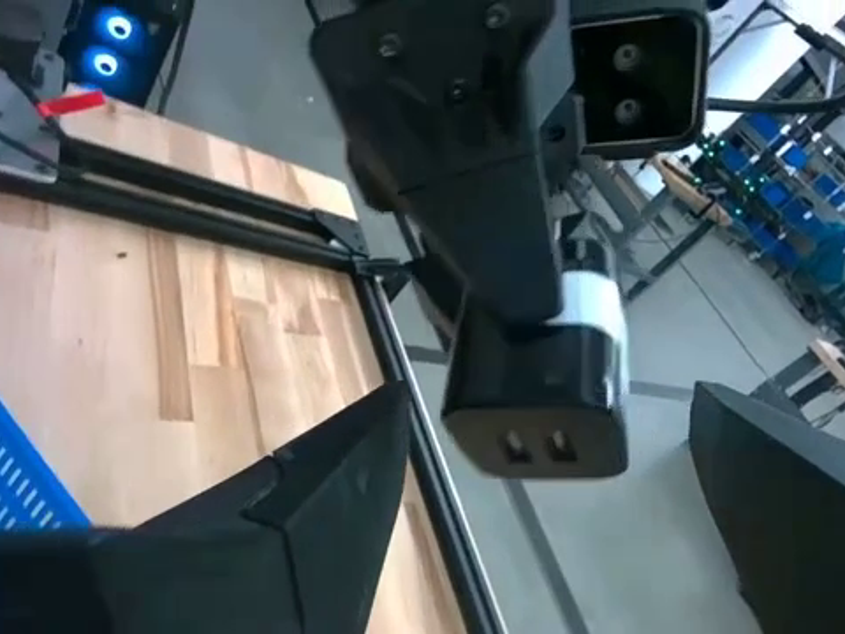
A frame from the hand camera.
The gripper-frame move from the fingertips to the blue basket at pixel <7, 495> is 27 cm to the left, 14 cm down and 15 cm forward.
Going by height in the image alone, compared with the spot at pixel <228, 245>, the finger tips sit lower.
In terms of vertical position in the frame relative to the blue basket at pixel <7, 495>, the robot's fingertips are further up.
